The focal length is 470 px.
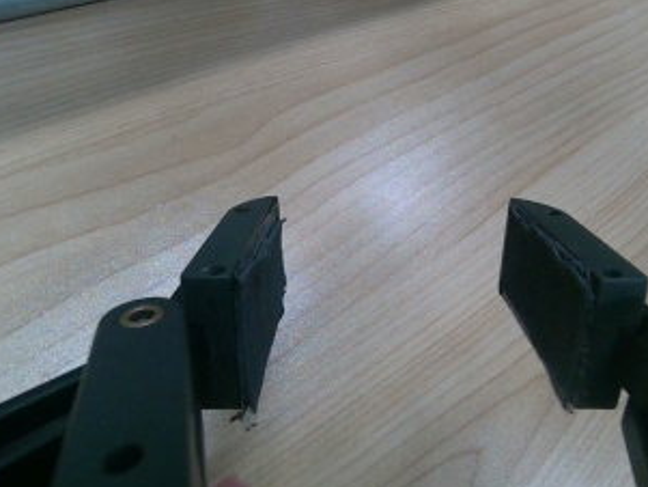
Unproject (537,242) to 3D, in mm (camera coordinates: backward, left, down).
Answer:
(-91, -43, 0)

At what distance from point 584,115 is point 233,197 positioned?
16.9 cm

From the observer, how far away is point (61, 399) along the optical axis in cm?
7.3

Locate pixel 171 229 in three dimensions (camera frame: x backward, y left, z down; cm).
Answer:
(-14.3, 4.5, -0.4)

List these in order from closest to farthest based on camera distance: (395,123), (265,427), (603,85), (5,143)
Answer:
(265,427), (5,143), (395,123), (603,85)

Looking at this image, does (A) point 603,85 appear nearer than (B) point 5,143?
No

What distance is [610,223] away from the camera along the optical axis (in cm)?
18.3

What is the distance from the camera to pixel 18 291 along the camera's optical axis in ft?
0.418

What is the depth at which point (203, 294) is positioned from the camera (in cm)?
7.8

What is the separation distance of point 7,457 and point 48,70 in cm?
13.5

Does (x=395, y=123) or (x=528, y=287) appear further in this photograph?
(x=395, y=123)

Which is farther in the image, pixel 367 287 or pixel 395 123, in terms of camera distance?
pixel 395 123

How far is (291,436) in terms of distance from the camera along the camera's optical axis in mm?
124

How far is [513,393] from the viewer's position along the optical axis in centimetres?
14.2

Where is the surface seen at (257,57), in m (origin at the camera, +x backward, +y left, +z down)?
(-0.181, 0.025, -0.071)

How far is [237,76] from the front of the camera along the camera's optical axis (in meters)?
0.175

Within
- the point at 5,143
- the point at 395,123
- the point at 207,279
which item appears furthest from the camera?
the point at 395,123

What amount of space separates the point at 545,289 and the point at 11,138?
6.00 inches

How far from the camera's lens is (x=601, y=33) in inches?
9.68

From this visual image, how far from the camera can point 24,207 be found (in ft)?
0.450

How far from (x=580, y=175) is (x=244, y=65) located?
145 mm

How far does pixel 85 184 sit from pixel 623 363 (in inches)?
5.69

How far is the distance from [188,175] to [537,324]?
0.112 metres
